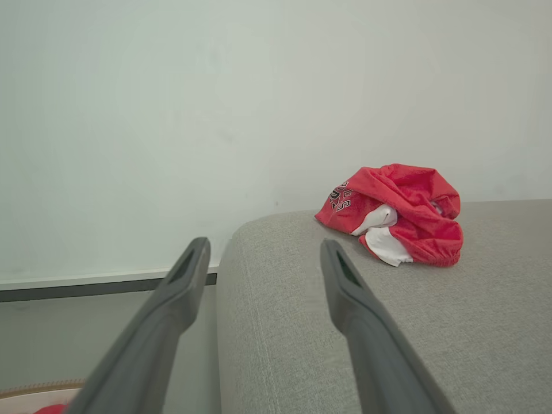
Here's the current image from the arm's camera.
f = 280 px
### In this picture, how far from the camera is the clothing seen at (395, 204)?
0.341 metres

